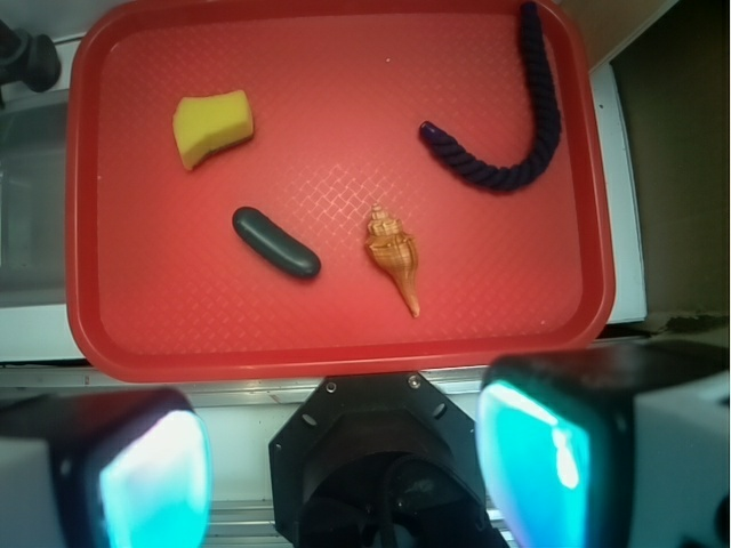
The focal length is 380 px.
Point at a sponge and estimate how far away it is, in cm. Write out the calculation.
Position in the image: (210, 126)
Endpoints: (175, 137), (252, 112)
Apparent span = √((252 - 175)² + (137 - 112)²) = 81 px
Real span ≈ 5.8 cm
Distance from the camera = focal length × real span / apparent span = 380 × 5.8 / 81 = 27.2 cm
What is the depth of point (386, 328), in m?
0.28
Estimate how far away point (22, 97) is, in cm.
28.6
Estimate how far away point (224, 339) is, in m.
0.27
